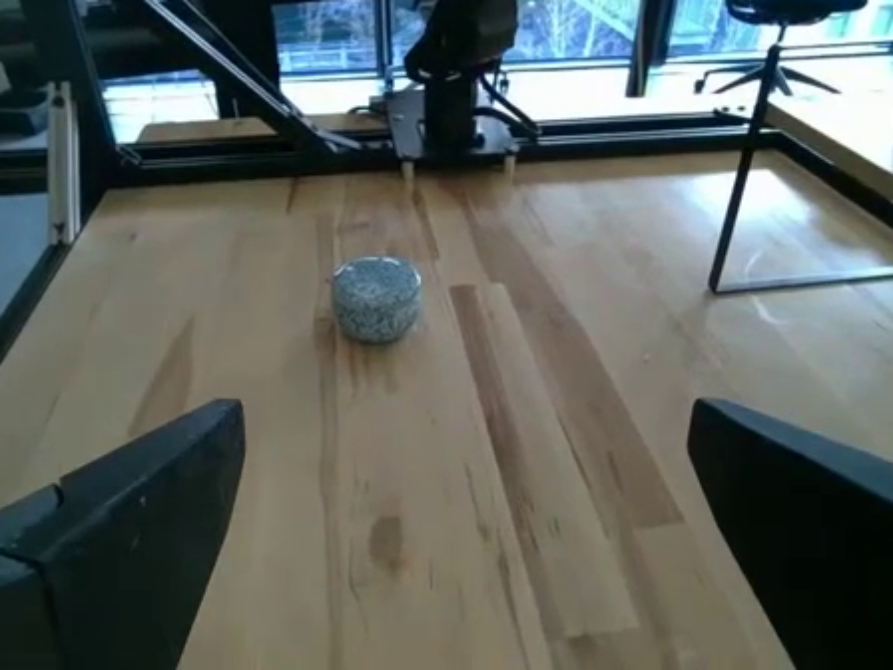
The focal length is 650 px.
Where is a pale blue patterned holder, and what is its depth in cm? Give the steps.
Location: (377, 290)
Opposite edges: (333, 300), (421, 300)
Size in pixels = 421 - 333 = 88 px
Actual size ≈ 6.0 cm
Distance from the camera = focal length · actual size / size in pixels = 650 · 6.0 / 88 = 44.3 cm
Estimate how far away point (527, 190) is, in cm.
63.7
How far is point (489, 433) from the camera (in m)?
0.379
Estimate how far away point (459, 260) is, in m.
0.537
